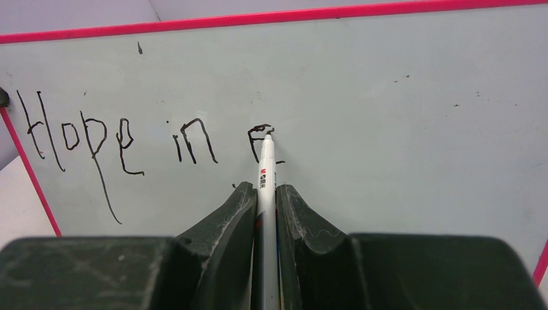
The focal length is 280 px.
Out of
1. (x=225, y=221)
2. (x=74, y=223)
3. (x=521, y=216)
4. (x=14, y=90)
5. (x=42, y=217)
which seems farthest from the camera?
(x=42, y=217)

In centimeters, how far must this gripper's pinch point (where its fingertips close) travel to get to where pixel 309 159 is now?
6.3

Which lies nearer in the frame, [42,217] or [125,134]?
[125,134]

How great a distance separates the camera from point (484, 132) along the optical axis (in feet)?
0.564

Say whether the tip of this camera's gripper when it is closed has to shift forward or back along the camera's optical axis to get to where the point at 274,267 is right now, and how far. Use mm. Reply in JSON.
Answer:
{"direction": "back", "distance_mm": 38}

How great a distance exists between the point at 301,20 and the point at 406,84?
75 mm

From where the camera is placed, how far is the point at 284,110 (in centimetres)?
19.2

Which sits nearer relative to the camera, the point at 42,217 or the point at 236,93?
the point at 236,93

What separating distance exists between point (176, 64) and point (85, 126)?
0.101 meters

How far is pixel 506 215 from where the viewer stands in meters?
0.189

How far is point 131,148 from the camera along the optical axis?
0.228m

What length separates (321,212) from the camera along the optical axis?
21.7cm

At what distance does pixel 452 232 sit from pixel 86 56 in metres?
0.296

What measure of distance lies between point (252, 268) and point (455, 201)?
0.515 ft

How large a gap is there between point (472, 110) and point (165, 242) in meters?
0.195

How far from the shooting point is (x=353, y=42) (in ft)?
0.546

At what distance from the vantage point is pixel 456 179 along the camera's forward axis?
0.187 m

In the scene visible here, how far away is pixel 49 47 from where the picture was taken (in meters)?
0.206

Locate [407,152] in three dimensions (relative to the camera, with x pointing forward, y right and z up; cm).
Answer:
(18.6, 9.0, 0.1)

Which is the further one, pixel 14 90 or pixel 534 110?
pixel 14 90

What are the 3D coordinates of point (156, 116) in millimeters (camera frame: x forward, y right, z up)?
(212, -88, 29)

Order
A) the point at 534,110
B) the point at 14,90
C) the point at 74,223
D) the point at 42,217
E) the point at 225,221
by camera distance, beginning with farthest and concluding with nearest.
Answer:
the point at 42,217 → the point at 74,223 → the point at 14,90 → the point at 534,110 → the point at 225,221

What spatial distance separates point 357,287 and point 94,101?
245 millimetres

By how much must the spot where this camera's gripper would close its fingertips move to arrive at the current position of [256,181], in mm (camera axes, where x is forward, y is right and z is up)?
(70, -9, -3)

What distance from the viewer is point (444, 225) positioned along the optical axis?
0.200m

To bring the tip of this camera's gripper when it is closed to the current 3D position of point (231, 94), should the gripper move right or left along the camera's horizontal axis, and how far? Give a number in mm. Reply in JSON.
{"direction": "left", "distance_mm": 25}

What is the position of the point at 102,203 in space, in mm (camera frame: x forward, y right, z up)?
(258, -157, -46)
